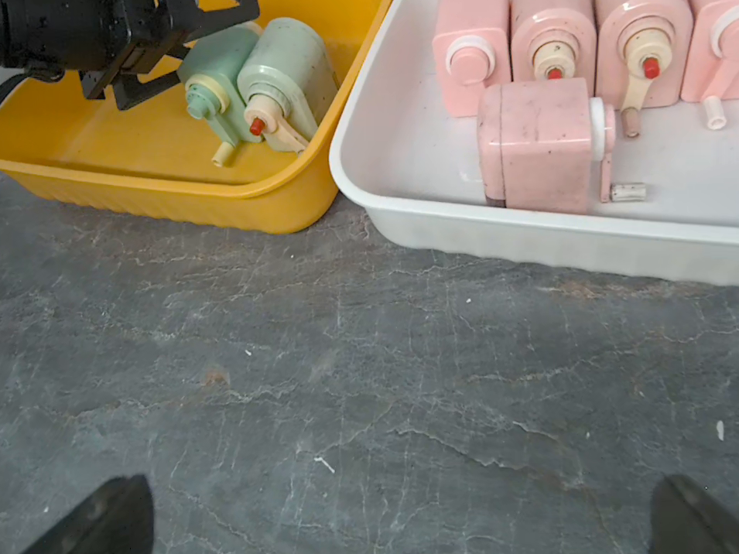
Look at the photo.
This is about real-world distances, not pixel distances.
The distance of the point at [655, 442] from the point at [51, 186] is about 46.6cm.
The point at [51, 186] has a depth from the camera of 43.8cm.
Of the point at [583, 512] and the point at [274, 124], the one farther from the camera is the point at [274, 124].
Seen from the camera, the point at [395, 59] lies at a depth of 38.8cm.
